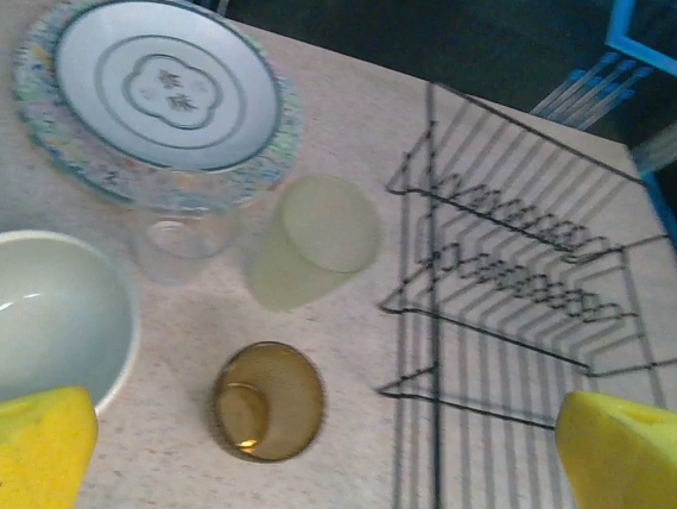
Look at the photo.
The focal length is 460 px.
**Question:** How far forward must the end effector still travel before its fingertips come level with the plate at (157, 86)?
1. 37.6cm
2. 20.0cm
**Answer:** 1

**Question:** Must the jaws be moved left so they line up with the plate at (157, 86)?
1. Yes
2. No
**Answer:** 1

